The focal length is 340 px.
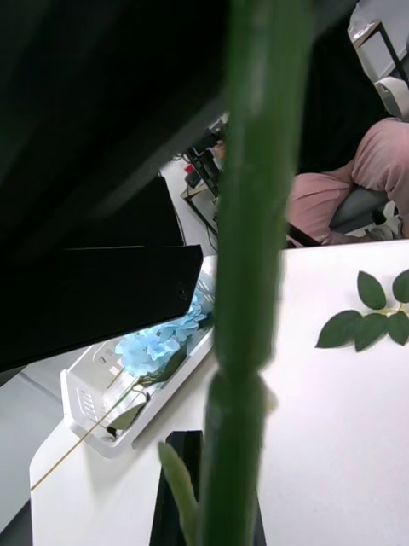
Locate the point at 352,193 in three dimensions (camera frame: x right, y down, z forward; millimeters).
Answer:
(577, -307, 1264)

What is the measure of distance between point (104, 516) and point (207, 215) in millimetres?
2237

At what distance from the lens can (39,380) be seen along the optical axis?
207.0cm

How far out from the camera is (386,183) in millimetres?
1060

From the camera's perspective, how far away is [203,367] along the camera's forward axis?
61.8 centimetres

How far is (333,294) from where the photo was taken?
526 millimetres

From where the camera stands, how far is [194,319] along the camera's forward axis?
0.65 metres

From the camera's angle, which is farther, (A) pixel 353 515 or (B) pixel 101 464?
(B) pixel 101 464

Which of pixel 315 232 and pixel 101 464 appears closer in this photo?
pixel 101 464

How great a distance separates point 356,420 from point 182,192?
2279mm

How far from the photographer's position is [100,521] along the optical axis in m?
0.50

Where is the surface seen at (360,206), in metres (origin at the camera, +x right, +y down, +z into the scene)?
(0.602, -0.252, 1.248)

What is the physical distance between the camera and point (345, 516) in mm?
300

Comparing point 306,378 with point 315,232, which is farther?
point 315,232

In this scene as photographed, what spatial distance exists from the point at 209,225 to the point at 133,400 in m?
2.04

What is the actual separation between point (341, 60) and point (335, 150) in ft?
0.89

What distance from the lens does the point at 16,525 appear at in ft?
6.84

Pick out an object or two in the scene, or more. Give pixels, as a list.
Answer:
- green stem (248, 255)
